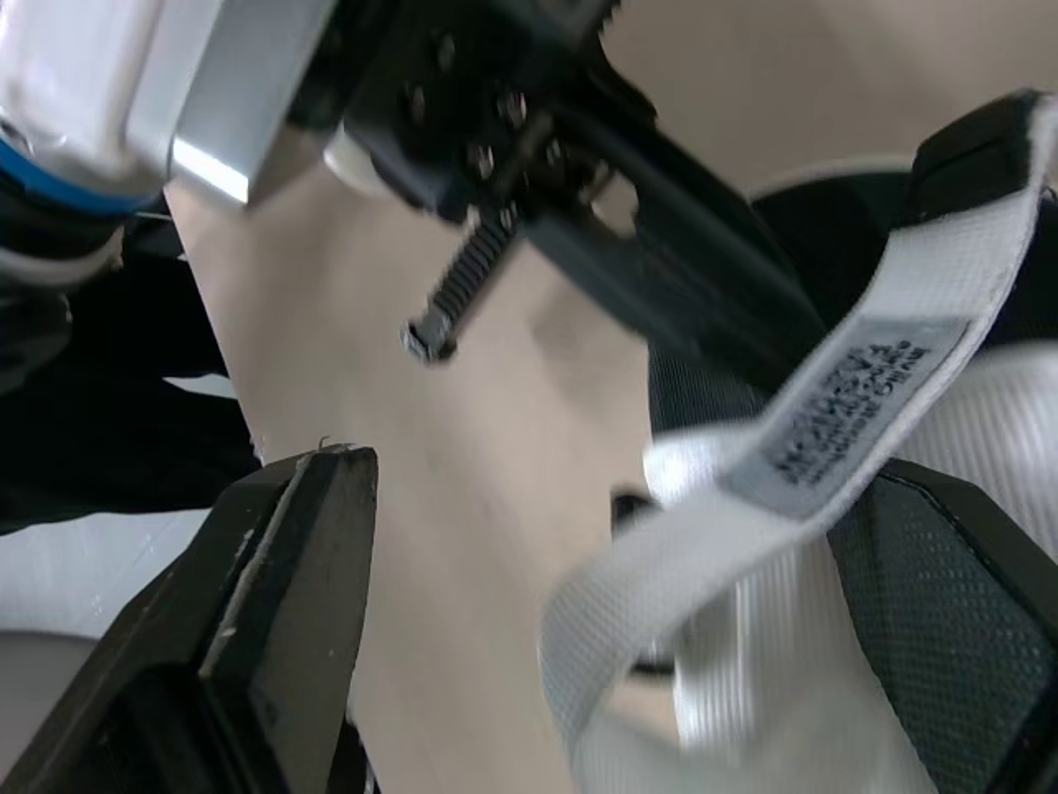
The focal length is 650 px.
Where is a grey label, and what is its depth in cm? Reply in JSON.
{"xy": [802, 462], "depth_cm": 8.6}
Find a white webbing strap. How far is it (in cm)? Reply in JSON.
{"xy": [843, 414], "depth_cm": 8.5}
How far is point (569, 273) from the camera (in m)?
0.12
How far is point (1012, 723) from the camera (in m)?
0.06
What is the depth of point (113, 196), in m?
0.20
